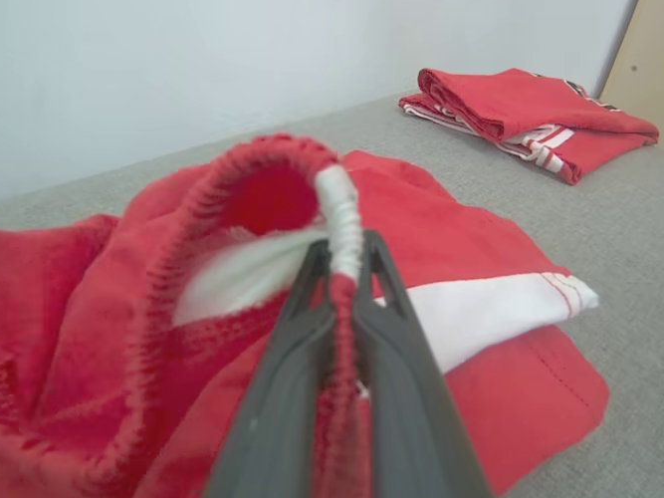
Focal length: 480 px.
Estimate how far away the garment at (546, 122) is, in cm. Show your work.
Physical size ≈ 18.2 cm
Edges: (424, 69), (619, 154)
Size in the image = √((619 − 424)² + (154 − 69)²) = 213 px
Depth = focal length × physical size ÷ size in the image = 480 × 18.2 ÷ 213 = 41.0 cm
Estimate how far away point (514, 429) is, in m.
0.157
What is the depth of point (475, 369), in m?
0.169
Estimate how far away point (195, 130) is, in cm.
54.8
